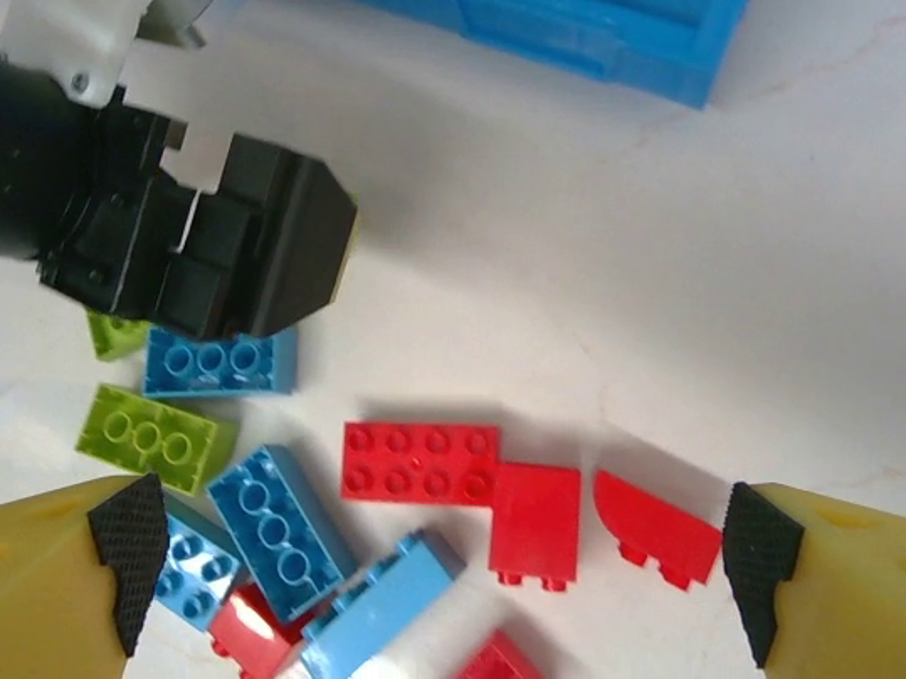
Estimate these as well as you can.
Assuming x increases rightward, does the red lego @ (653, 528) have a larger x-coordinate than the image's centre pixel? Yes
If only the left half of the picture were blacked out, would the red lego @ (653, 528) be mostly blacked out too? No
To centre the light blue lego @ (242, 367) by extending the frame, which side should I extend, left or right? Left
